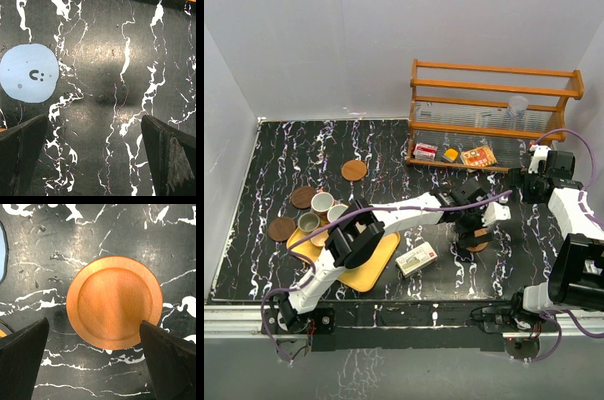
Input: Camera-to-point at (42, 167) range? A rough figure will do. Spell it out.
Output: twenty-six centimetres
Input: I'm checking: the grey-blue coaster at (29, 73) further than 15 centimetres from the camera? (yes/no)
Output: yes
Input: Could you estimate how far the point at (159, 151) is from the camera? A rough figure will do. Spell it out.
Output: ten centimetres
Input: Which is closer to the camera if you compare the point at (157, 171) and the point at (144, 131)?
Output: the point at (157, 171)
